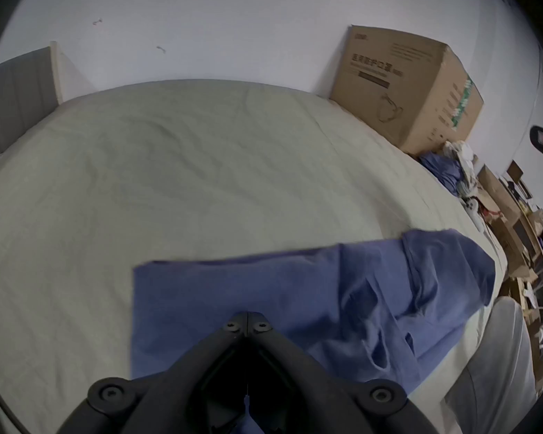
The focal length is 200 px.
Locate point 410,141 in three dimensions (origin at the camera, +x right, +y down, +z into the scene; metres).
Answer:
(0.545, -0.296, 0.616)

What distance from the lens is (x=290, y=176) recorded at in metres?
0.279

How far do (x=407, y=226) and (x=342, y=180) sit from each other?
0.136 meters

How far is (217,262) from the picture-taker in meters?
0.163

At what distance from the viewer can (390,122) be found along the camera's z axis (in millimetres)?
661

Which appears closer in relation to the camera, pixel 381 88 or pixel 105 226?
pixel 105 226

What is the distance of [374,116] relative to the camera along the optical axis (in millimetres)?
733

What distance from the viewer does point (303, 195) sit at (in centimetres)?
25.6

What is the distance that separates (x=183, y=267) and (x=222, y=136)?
260 millimetres

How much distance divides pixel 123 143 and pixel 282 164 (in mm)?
273

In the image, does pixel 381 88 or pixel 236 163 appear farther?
pixel 381 88

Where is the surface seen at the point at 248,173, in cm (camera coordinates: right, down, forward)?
(-3.1, -5.9, 26.1)

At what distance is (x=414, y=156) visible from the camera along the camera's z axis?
66.1 centimetres

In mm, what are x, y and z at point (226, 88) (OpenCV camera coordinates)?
(-157, -501, 642)

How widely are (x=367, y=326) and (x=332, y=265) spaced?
64 mm

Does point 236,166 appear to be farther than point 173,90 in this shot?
No

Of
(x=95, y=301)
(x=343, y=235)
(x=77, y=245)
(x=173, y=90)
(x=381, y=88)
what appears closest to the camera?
(x=95, y=301)

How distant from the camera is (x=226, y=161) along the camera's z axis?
270 millimetres

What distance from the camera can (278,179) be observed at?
0.878 ft

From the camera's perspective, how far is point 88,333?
3.37 inches

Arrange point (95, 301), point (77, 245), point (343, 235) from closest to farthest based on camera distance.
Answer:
1. point (95, 301)
2. point (77, 245)
3. point (343, 235)

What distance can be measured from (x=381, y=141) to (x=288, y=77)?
629 millimetres

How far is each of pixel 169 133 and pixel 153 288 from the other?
28.9cm
